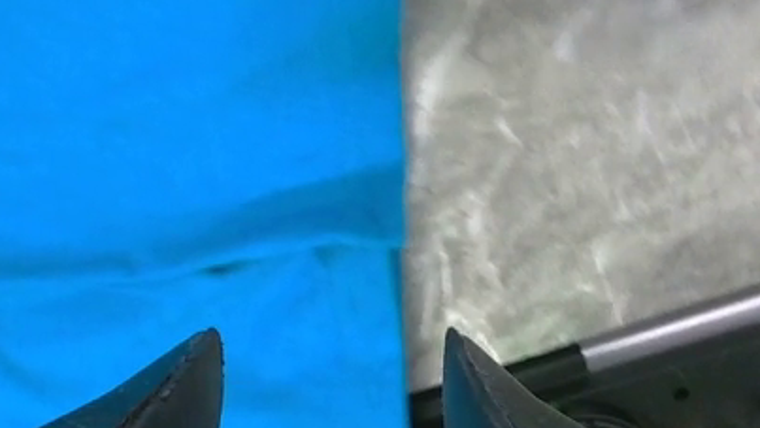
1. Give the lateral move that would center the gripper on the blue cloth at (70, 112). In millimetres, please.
78 to the left
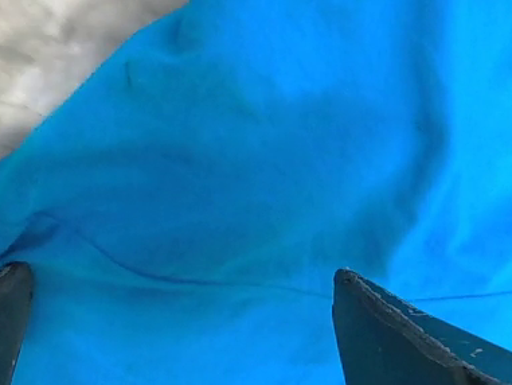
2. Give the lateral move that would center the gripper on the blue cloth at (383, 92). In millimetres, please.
61 to the right
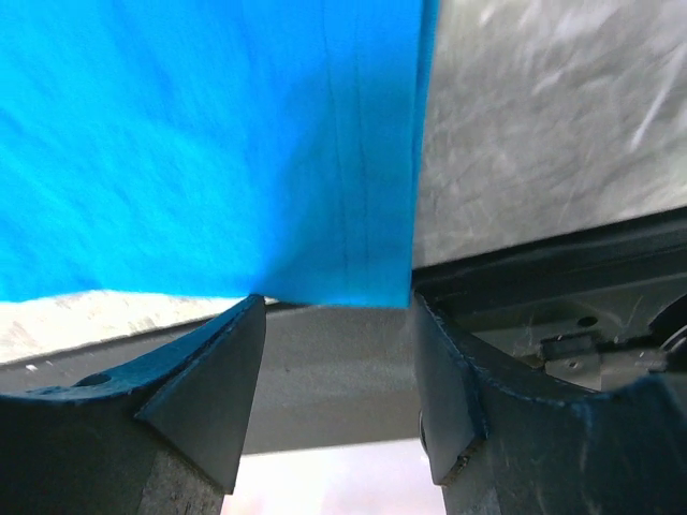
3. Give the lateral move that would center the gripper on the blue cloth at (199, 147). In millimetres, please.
35 to the left
